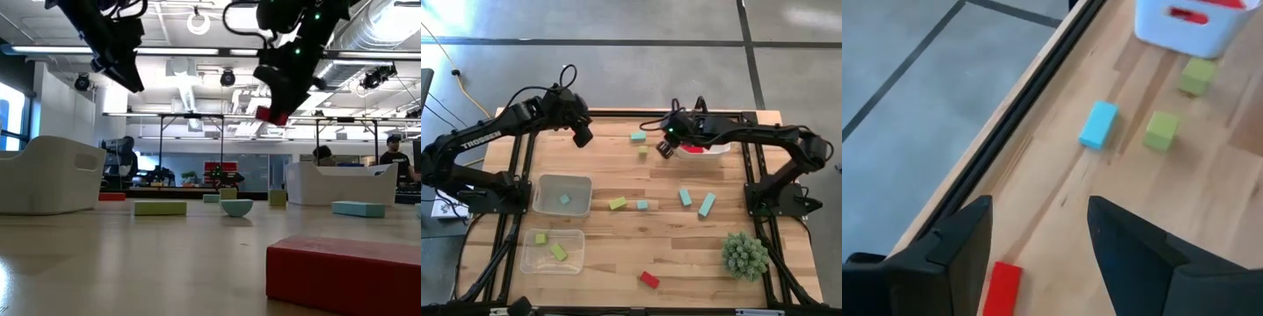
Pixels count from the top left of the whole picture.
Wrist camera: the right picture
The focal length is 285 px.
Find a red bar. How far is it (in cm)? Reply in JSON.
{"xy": [1002, 287], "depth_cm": 29.0}
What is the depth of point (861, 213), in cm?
140.6
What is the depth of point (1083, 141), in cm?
34.8
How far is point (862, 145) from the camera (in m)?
1.586
